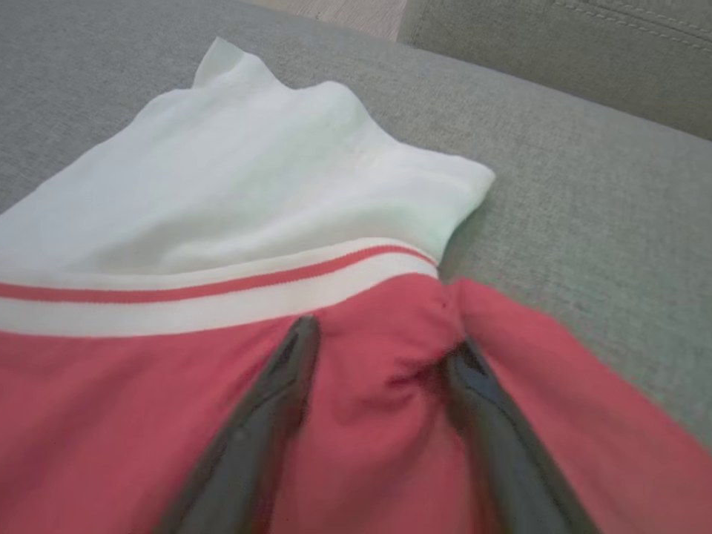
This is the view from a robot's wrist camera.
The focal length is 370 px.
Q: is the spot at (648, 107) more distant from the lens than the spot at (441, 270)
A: yes
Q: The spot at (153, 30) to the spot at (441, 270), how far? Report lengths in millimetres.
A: approximately 185 mm
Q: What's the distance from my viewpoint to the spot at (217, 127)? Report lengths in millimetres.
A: approximately 147 mm
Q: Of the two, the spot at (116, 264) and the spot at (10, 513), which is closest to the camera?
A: the spot at (10, 513)
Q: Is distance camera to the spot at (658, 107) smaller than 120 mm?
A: no
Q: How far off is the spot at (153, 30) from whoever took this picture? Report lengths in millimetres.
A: approximately 187 mm
